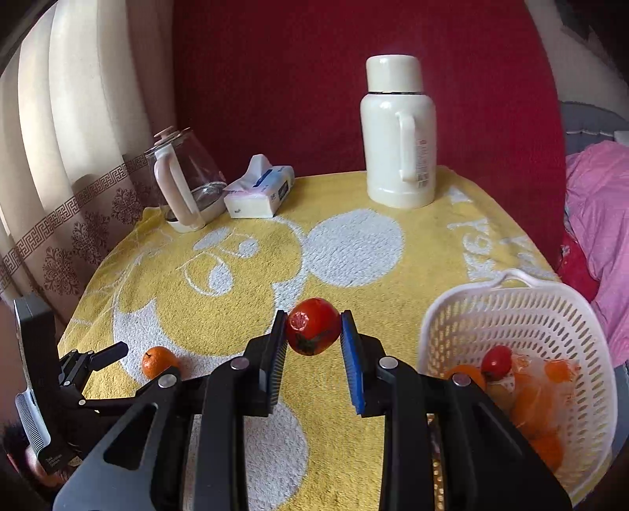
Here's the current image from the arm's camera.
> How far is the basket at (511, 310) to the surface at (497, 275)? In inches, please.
4.1 in
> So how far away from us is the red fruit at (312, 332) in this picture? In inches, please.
4.2 in
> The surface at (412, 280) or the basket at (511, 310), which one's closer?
the basket at (511, 310)
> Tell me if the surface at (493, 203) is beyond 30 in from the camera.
no
